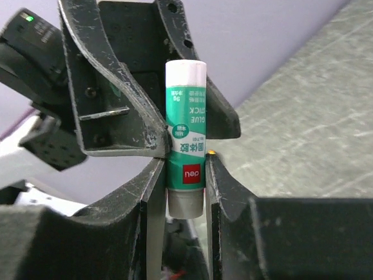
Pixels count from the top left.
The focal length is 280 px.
<question>how long is the thing, the glue stick at (185, 119)
A) 13.3 cm
B) 7.4 cm</question>
<answer>B) 7.4 cm</answer>
<question>What would you say the width of the glue stick at (185, 119) is?</question>
<answer>1.6 cm</answer>
